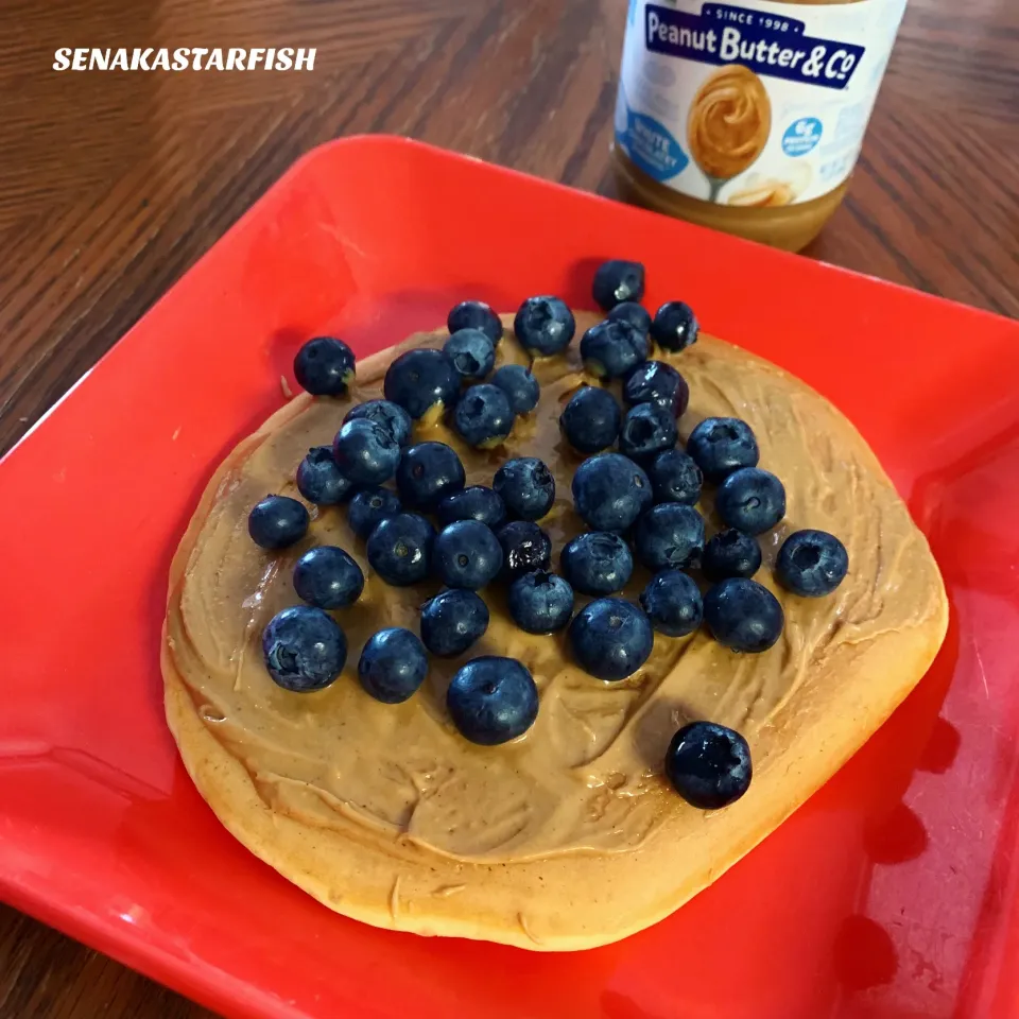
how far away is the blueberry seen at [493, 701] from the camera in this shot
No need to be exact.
Looks like 0.26 m.
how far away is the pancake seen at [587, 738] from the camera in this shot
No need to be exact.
Looks like 0.27 m.
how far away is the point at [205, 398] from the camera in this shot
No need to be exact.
Looks like 0.32 m.
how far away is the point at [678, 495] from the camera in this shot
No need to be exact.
Looks like 0.29 m.
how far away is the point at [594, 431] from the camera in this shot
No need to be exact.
Looks like 0.31 m.
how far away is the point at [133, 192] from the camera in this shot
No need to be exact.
Looks like 0.38 m.
